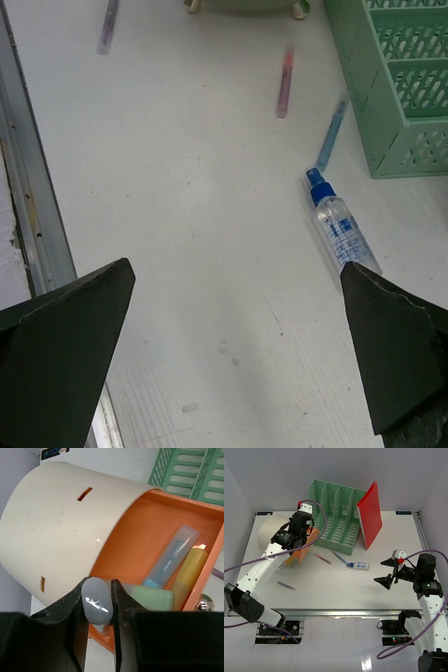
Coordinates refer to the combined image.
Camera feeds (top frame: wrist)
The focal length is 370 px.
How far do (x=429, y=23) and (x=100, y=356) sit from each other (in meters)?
0.48

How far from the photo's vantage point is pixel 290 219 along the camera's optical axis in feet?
1.23

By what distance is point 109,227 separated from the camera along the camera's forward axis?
381 mm

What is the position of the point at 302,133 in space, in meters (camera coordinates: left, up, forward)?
(-0.093, 0.107, 0.426)

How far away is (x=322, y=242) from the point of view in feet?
1.19

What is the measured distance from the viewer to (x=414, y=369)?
0.08 metres

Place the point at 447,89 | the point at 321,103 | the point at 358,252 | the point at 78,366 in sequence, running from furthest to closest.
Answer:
the point at 321,103 > the point at 447,89 > the point at 358,252 > the point at 78,366

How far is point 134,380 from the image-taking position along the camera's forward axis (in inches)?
12.38

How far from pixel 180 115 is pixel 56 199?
0.17 meters

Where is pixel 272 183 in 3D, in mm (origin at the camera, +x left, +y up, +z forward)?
(-53, 44, 396)

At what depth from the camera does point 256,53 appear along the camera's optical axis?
1.595ft

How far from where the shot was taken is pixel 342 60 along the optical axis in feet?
1.54

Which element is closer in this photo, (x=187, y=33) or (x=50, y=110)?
(x=50, y=110)

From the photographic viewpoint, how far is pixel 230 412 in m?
0.30

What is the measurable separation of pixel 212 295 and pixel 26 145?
285mm

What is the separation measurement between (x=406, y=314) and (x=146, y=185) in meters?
0.34

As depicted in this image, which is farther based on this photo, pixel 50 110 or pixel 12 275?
pixel 50 110

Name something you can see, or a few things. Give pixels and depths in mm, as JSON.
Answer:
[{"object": "small spray bottle", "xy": [340, 229], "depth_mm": 339}]
